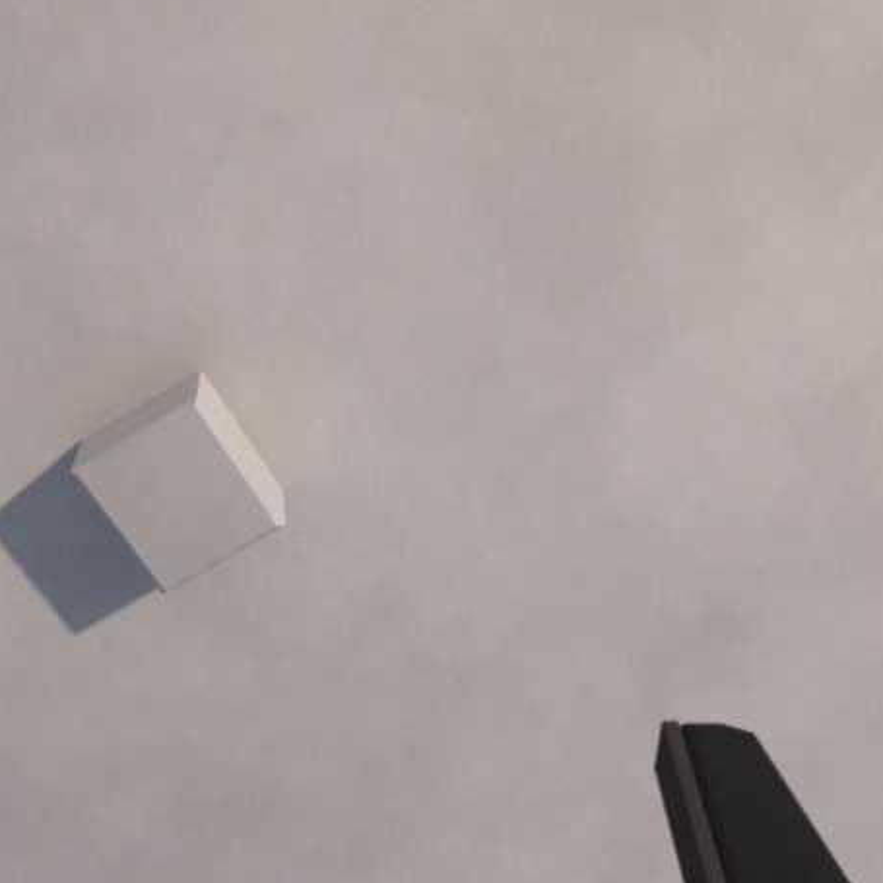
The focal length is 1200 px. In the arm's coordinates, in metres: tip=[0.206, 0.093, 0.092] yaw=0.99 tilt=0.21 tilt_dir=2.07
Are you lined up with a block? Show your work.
Block: pixel (179, 482)
Spot straight below the gripper: (261, 297)
Error right in the image ~ -0.019 m
Error up in the image ~ -0.035 m
Image right, in the arm's axes = (cos(yaw), sin(yaw)) = (cos(0.99), sin(0.99)) = (0.549, 0.836)
Image up, in the arm's axes = (-sin(yaw), cos(yaw)) = (-0.836, 0.549)
Move = error right * image right + error up * image up = -0.019 * (0.549, 0.836) + (-0.035) * (-0.836, 0.549) = (0.019, -0.035) m
New position = tip + move = (0.206, 0.093) + (0.019, -0.035) = (0.225, 0.058) m
Distance to move = sqrt(0.019**2 + (-0.035)**2) = 0.040 m
Lined up (within 0.02 m)? 0.040 >= 0.02, so no
